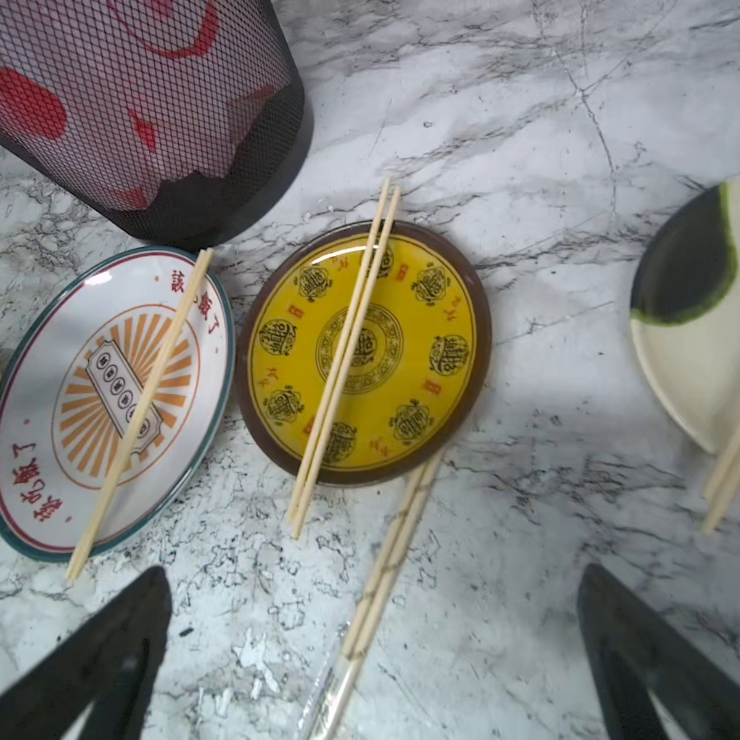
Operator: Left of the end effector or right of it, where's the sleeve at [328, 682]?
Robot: left
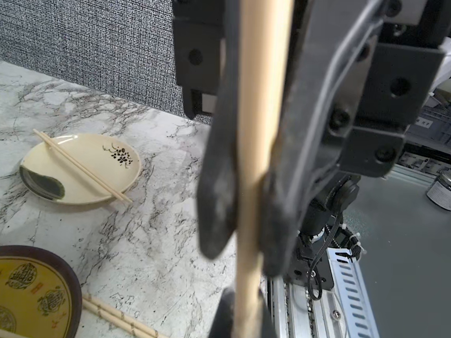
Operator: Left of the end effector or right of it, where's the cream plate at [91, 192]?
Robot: left
